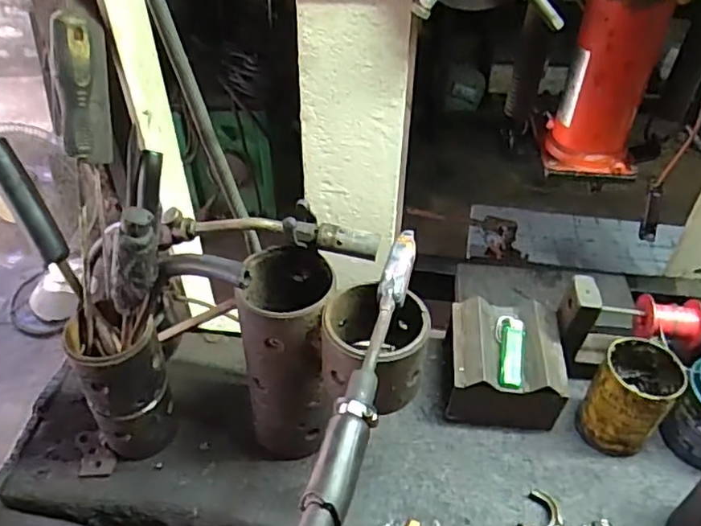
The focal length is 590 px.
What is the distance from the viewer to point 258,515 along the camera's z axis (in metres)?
0.608

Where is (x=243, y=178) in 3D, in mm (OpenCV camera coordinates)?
(-384, -303, 2121)

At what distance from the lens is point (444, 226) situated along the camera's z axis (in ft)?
6.947

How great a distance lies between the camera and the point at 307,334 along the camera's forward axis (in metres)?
0.511

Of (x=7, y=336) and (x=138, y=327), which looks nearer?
(x=138, y=327)

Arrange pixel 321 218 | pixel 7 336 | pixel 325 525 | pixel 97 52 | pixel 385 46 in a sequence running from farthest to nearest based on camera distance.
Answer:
pixel 7 336 → pixel 321 218 → pixel 385 46 → pixel 97 52 → pixel 325 525

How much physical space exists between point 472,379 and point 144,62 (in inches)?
17.50

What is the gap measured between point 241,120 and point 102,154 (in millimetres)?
1519

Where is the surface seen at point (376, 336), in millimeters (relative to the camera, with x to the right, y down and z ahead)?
(20, 57, 461)

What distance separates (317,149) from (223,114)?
1375 millimetres

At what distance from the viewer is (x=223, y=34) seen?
2.495 metres

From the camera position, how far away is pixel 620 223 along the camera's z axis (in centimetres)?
165.4

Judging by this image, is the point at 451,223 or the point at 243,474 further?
the point at 451,223

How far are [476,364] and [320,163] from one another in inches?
13.00

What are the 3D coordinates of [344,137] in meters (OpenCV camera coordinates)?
(-0.008, -0.158, 0.748)

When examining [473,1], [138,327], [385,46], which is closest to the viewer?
[138,327]

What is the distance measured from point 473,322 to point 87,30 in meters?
0.475

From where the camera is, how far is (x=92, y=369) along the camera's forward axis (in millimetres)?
522

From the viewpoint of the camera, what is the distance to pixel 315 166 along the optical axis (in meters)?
0.783

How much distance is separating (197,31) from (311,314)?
2.264 meters

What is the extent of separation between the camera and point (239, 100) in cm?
193.8

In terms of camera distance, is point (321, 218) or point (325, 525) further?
point (321, 218)

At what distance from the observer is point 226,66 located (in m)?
1.881
